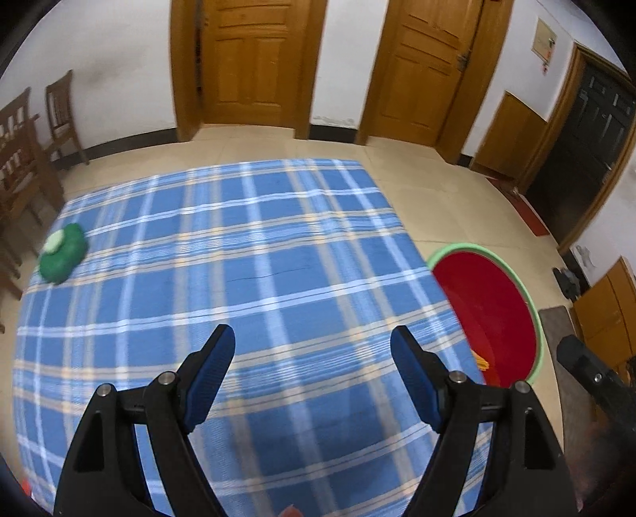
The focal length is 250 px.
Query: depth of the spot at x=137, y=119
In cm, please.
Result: Approx. 124 cm.
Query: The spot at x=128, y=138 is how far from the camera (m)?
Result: Approx. 1.32 m.
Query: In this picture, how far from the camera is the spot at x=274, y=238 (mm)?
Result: Approx. 268 mm.
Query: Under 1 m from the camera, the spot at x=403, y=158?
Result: No.
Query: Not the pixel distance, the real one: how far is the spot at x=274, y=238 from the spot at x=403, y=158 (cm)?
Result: Approx. 175 cm.
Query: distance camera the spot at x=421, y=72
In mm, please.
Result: Approx. 1370 mm.
